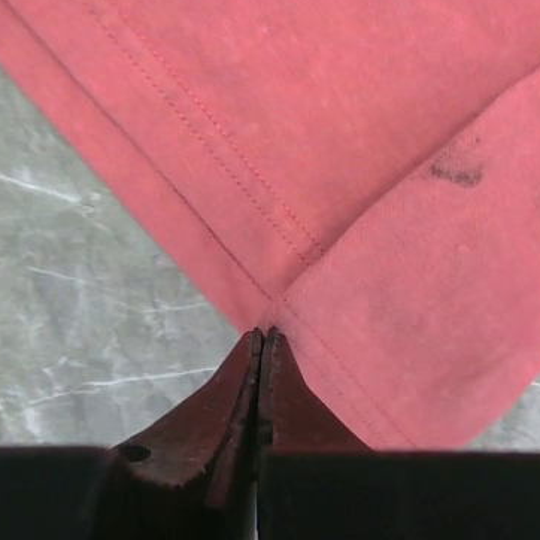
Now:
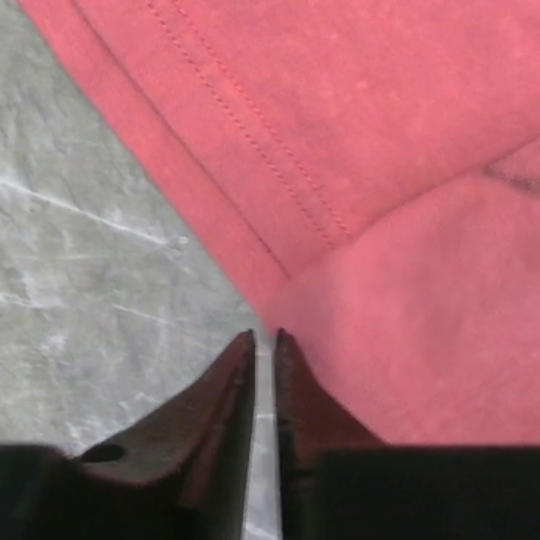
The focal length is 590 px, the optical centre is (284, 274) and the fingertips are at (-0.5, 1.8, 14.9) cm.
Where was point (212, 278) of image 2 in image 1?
[128, 233]
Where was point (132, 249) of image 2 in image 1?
[44, 209]
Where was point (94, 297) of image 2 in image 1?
[8, 261]
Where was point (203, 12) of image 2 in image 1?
out of view
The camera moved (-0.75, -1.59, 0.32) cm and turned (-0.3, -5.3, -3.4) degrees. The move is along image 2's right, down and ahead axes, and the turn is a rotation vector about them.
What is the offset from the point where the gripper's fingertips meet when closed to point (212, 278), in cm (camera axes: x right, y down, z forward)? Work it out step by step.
In image 1: (128, 233)
Lens distortion: small
Without the rotation = (128, 233) rotated by (0.3, 5.3, 3.4) degrees = (188, 223)
Parallax in y = 223 − 278 = -55 px
Pixels from centre = 223 − 274 = -51 px
Depth = (focal length × move down − pixels from centre × move ahead) ÷ parallax = (590 × (-1.59) − (-51) × 0.32) ÷ (-55) = (-938.1 − (-16.32)) ÷ (-55) = -921.78 ÷ (-55) = 16.8 cm
Right of the camera = (x − centre x) × depth ÷ focal length = (212 − 284) × 16.8 ÷ 590 = -2.1 cm
Down from the camera = (y − centre y) × depth ÷ focal length = (278 − 274) × 16.8 ÷ 590 = 0.1 cm
Offset = (right, down, depth) − fingertips = (-2.1, 0.1, 16.8) − (-0.5, 1.8, 14.9) = (-1.6, -1.7, 1.9) cm
Would closing now pinch that exact spot? no
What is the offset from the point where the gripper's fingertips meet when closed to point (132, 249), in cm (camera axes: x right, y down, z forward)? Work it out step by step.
In image 1: (44, 209)
Lens distortion: small
Without the rotation = (44, 209) rotated by (0.3, 5.3, 3.4) degrees = (109, 196)
Parallax in y = 196 − 249 = -53 px
Pixels from centre = 196 − 274 = -78 px
Depth = (focal length × move down − pixels from centre × move ahead) ÷ parallax = (590 × (-1.59) − (-78) × 0.32) ÷ (-53) = (-938.1 − (-24.96)) ÷ (-53) = -913.14 ÷ (-53) = 17.2 cm
Right of the camera = (x − centre x) × depth ÷ focal length = (132 − 284) × 17.2 ÷ 590 = -4.4 cm
Down from the camera = (y − centre y) × depth ÷ focal length = (249 − 274) × 17.2 ÷ 590 = -0.7 cm
Offset = (right, down, depth) − fingertips = (-4.4, -0.7, 17.2) − (-0.5, 1.8, 14.9) = (-3.9, -2.5, 2.3) cm
Would closing now pinch that exact spot? no
